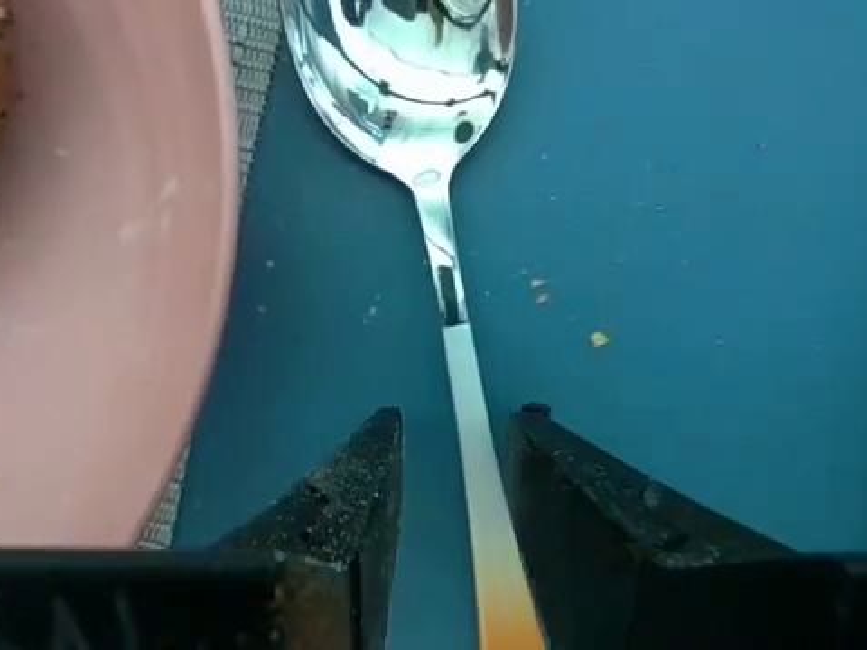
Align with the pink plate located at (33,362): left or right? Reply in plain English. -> Pretty sure it's left.
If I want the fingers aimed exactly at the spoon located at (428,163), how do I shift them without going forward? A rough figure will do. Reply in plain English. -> Roughly 0 centimeters left and 5 centimeters up.
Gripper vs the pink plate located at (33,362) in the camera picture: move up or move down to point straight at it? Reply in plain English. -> Shift up, then it points at the pink plate located at (33,362).
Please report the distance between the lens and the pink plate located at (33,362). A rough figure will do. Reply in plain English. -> The pink plate located at (33,362) sits about 10 centimeters away.
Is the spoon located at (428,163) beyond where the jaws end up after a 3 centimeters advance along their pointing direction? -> nope
